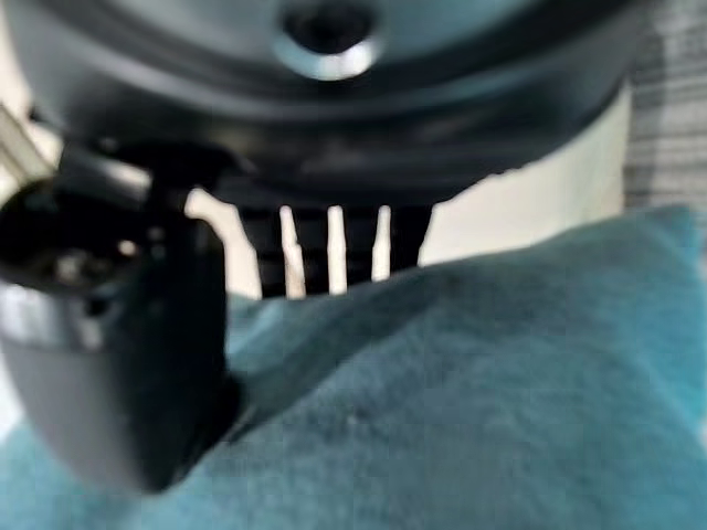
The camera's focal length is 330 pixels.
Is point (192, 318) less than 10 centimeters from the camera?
Yes.
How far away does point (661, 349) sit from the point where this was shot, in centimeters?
8.8 centimeters from the camera.
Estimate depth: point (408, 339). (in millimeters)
Its depth is about 91 millimeters.
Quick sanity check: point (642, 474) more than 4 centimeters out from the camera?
Yes.
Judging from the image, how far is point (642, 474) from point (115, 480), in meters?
Close to 0.113 meters.
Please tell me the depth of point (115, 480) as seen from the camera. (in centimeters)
Roughly 7.6 centimeters.
